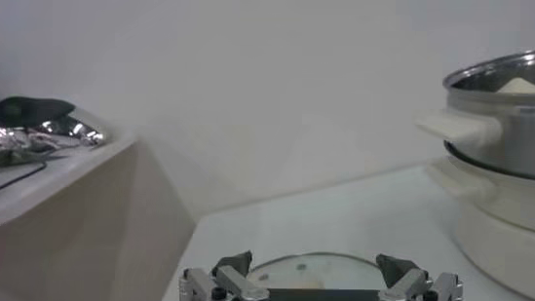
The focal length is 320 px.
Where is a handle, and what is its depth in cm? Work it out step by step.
Position in the image: (461, 127)
Opposite edges: (420, 120), (500, 135)
Size in the image = sqrt((500 - 420)^2 + (135 - 120)^2) = 81 px
Real size ≈ 7.9 cm
Depth = focal length * real size / size in the image = 320 * 7.9 / 81 = 31.2 cm
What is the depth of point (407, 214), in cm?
52.9
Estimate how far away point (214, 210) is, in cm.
70.4
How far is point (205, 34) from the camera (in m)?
0.575
